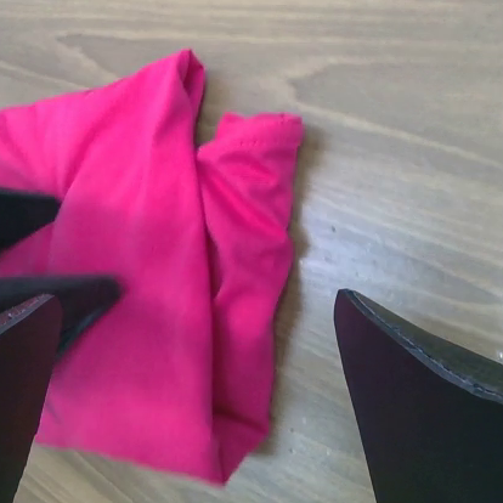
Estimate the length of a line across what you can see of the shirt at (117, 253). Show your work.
Real size ≈ 19.5 cm
Edge pixels: (102, 453), (132, 74)
Size in the image = sqrt((132 - 102)^2 + (453 - 74)^2) = 380 px
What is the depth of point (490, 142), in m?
0.194
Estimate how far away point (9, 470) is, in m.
0.111
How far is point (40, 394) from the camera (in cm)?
13.1
